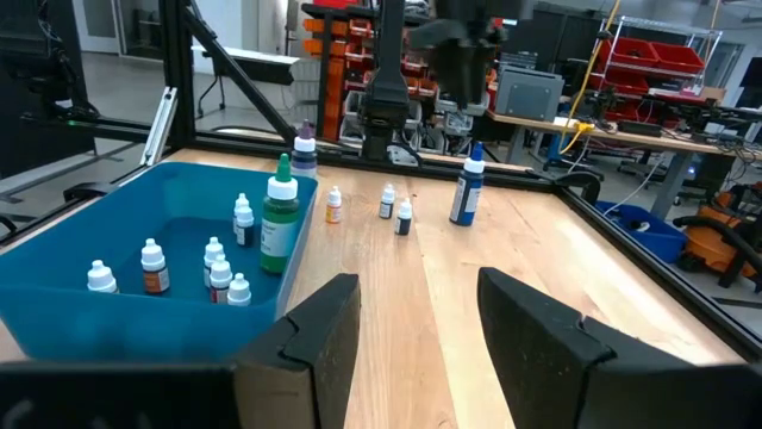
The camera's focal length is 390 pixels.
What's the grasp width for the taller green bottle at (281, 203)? 3.1 centimeters
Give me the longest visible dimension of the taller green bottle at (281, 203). 11.3 centimeters
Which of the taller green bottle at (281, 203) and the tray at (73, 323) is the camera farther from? The taller green bottle
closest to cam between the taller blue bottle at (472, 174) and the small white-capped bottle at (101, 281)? The small white-capped bottle
